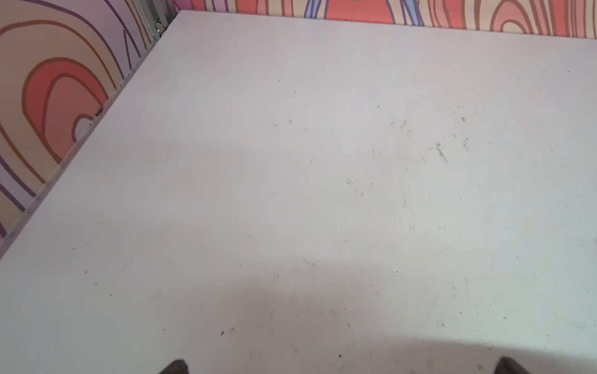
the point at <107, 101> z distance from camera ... 39.3 centimetres
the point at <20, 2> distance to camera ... 30.5 centimetres
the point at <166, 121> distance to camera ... 30.4 centimetres
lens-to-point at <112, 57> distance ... 40.2 centimetres
